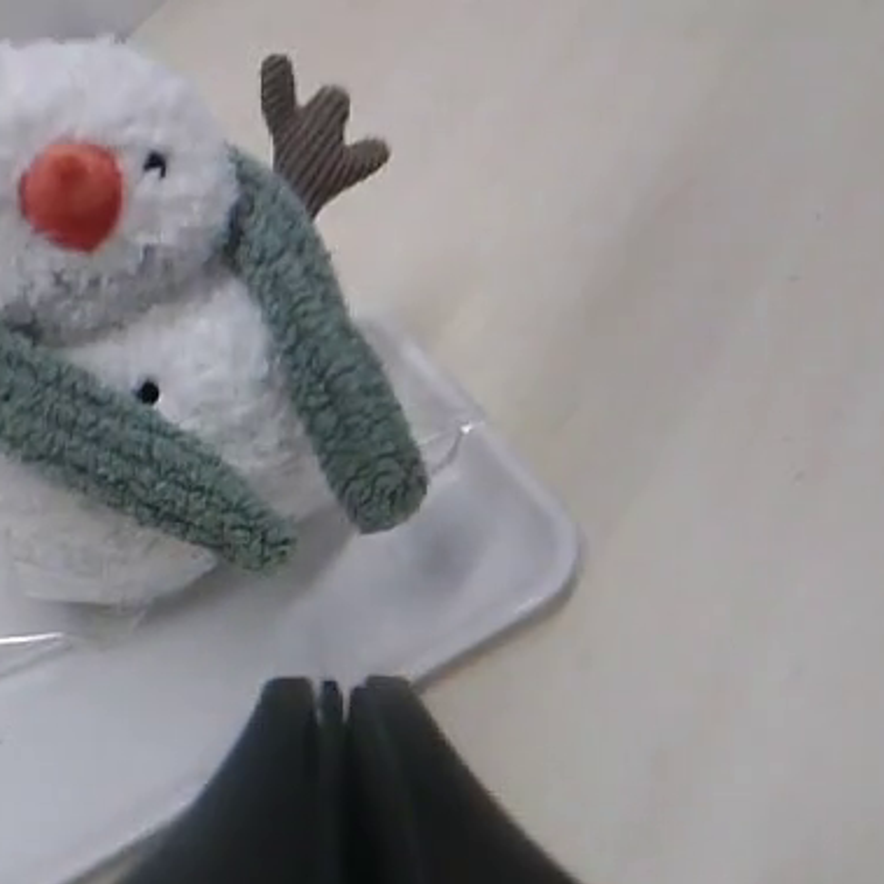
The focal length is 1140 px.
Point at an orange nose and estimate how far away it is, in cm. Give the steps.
Pixel: (73, 180)
Endpoints: (49, 240), (95, 148)
Span in pixels = √((95 − 49)² + (240 − 148)²) = 103 px
Actual span ≈ 3.1 cm
Distance = focal length × actual span ÷ span in pixels = 1140 × 3.1 ÷ 103 = 34.3 cm
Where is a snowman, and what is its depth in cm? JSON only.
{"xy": [166, 390], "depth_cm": 36.9}
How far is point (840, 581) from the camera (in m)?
0.382
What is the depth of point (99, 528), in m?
0.380
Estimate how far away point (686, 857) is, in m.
0.334
